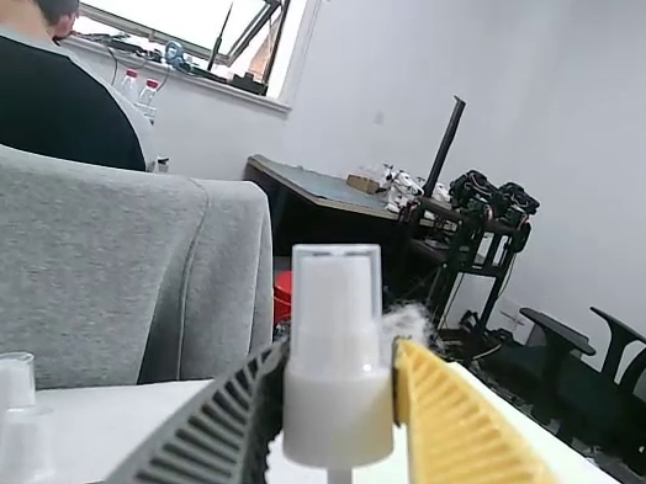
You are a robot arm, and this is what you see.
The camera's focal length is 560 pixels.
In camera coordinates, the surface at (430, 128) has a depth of 227.2cm.
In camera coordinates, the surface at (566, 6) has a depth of 224.8cm.
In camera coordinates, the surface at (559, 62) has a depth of 223.1cm.
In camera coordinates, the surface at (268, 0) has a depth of 181.8cm.
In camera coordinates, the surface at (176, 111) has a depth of 176.9cm.
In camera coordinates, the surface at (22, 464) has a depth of 23.4cm.
